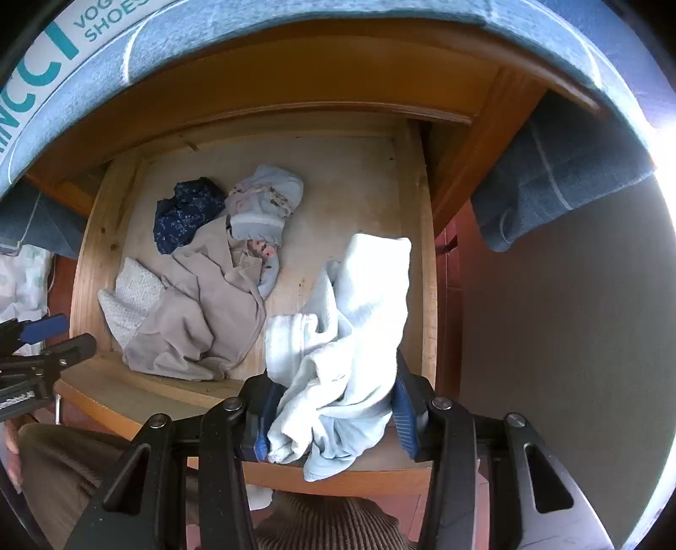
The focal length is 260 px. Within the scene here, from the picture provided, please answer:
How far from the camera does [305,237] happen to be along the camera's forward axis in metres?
0.266

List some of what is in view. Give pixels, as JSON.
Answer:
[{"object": "lettered shoebox", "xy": [42, 50]}]

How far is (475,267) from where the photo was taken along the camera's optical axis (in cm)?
36.5

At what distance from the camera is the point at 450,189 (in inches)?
7.51

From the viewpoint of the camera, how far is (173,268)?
244mm

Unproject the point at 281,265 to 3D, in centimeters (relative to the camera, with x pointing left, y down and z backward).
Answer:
(5.8, -2.0, -26.1)

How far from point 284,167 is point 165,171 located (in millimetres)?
193

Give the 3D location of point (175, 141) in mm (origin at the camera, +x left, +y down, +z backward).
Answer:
(242, -215, -289)

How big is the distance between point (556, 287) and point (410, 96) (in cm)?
20.3

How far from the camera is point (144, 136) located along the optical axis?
0.126 meters

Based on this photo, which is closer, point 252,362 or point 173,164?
point 252,362

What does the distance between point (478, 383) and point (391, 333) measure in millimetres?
321

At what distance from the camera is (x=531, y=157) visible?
4.37 inches

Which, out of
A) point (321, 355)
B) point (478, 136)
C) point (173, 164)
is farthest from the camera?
point (173, 164)

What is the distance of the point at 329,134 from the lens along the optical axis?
29.3 cm

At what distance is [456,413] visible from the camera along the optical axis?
0.222 feet

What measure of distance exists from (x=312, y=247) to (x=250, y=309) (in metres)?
0.088

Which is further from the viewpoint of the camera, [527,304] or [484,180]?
[527,304]
